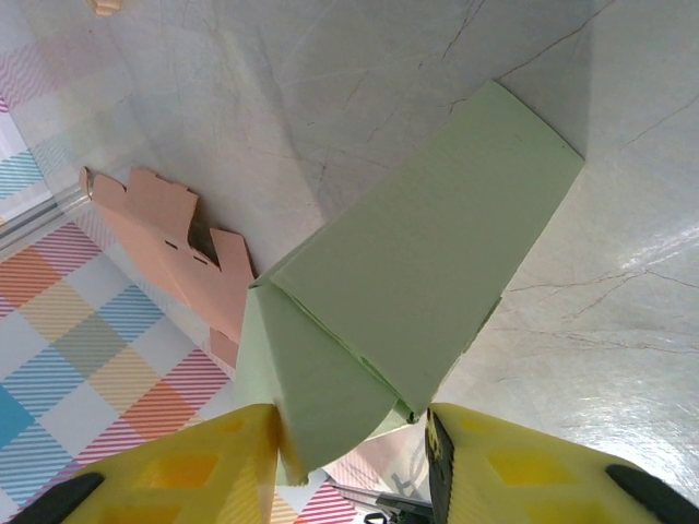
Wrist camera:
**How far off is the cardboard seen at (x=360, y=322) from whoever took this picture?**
It's about 8.7 centimeters away.

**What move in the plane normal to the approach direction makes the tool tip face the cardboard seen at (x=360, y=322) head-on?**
You'd go 0.2 centimeters to the right and 2.3 centimeters up.

